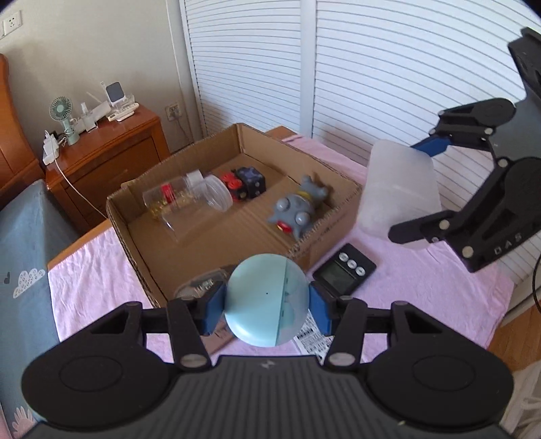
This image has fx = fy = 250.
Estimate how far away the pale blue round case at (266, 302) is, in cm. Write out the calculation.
Real size ≈ 5.6 cm
Endpoints: (261, 347), (273, 253)
Apparent size = √((273 - 261)² + (347 - 253)²) = 95 px
Distance from the camera = focal length × real size / apparent size = 250 × 5.6 / 95 = 14.7 cm
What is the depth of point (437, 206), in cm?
14.7
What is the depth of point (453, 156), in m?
0.410
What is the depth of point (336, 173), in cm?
29.1
